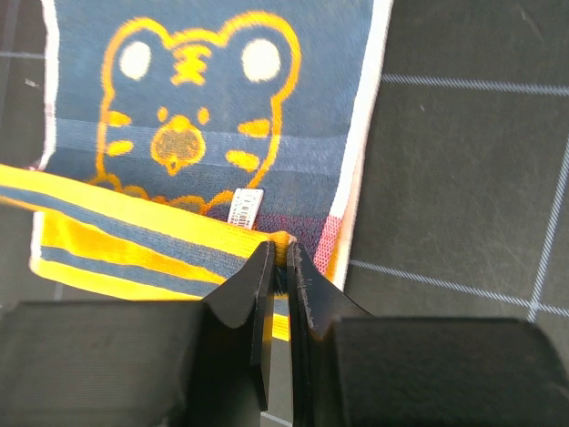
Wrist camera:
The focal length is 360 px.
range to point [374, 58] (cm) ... 19.9
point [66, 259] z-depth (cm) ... 26.3
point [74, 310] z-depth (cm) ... 3.4
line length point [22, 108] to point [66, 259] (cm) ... 14.8
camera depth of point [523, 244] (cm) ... 18.0
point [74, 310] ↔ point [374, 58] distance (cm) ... 20.4
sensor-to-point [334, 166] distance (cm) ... 20.2
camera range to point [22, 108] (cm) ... 30.7
